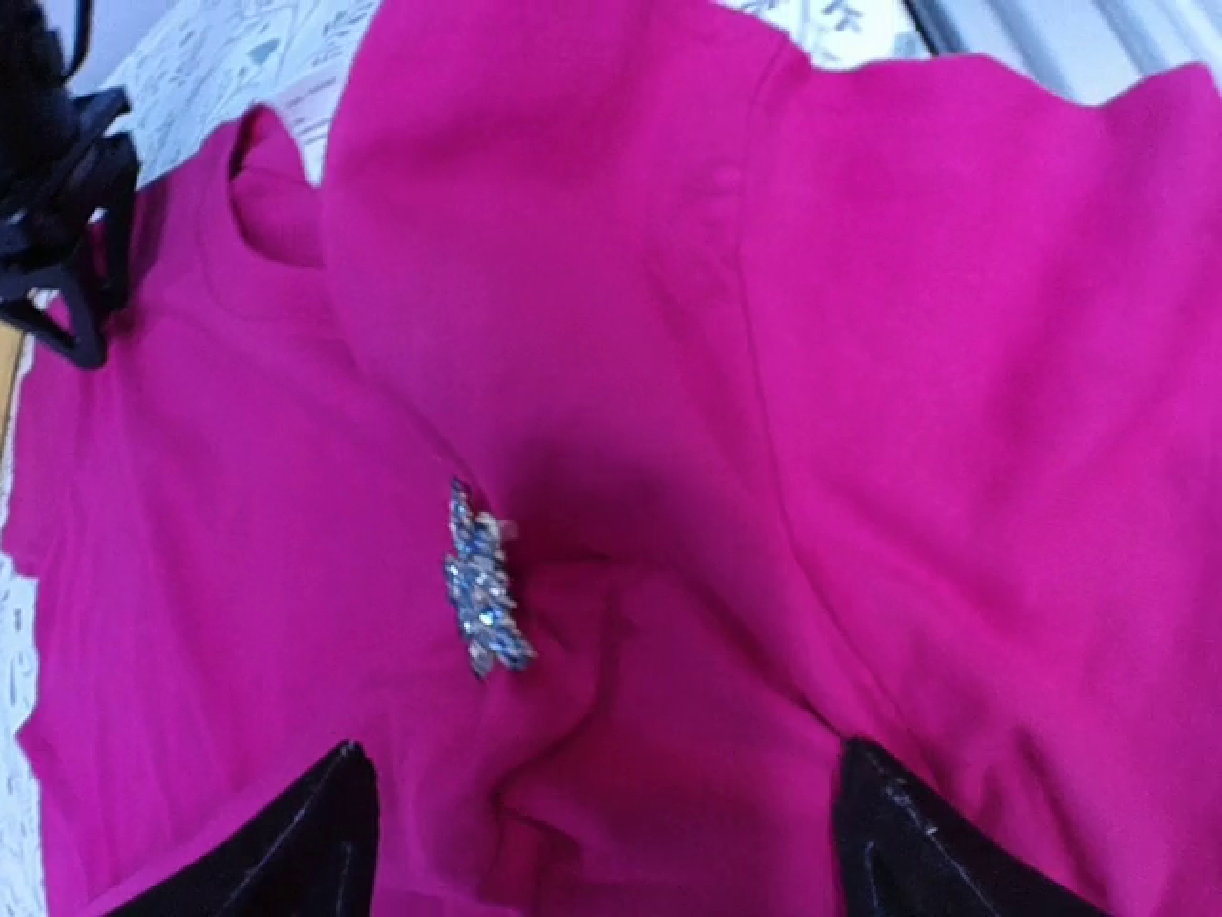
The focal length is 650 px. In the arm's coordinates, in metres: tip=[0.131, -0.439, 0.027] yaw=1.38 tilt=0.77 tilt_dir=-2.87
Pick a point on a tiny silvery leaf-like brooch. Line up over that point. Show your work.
Tiny silvery leaf-like brooch: at (478, 581)
Where the gripper would land: (641, 758)
Error right in the picture ≈ -0.032 m
Error up in the picture ≈ 0.032 m
Picture right, in the arm's axes = (cos(yaw), sin(yaw)) = (cos(1.38), sin(1.38)) = (0.190, 0.982)
Picture up, in the arm's axes = (-sin(yaw), cos(yaw)) = (-0.982, 0.190)
Move = error right × picture right + error up × picture up = -0.032 × (0.190, 0.982) + 0.032 × (-0.982, 0.190) = (-0.038, -0.025) m
Goal = tip + move = (0.131, -0.439) + (-0.038, -0.025) = (0.093, -0.464) m
Length of the move = √((-0.038)² + (-0.025)²) = 0.045 m
Lined up to begin with (within 0.02 m)? 0.045 ≥ 0.02, so no
